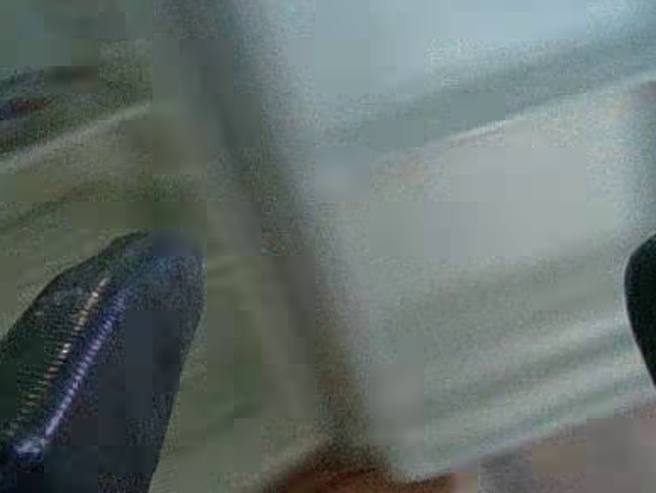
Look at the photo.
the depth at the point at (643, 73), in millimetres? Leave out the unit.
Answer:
501
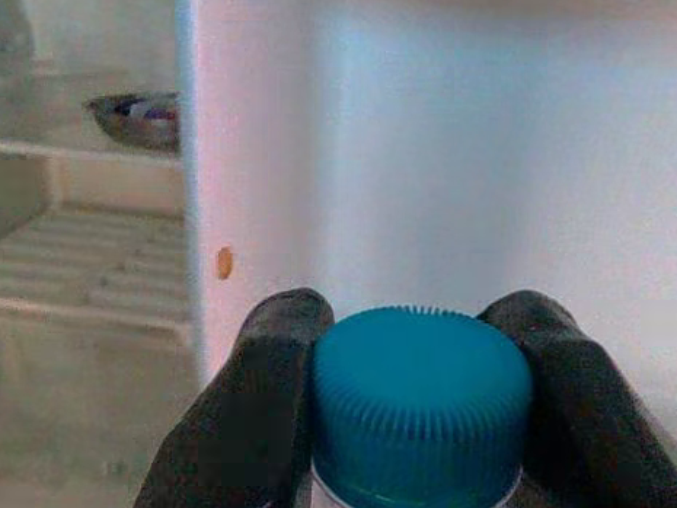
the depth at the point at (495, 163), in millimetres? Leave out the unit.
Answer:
224
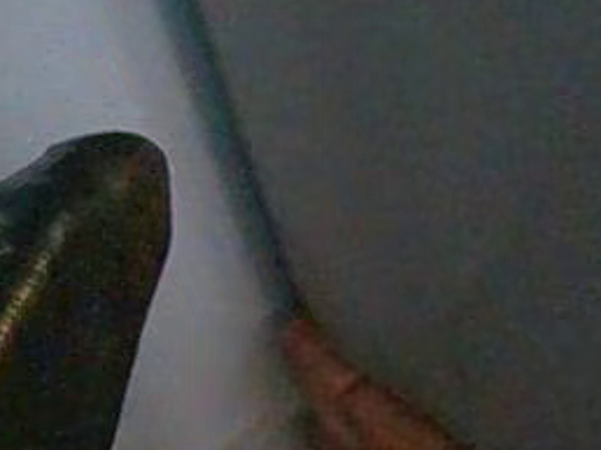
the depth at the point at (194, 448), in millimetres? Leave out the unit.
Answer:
891
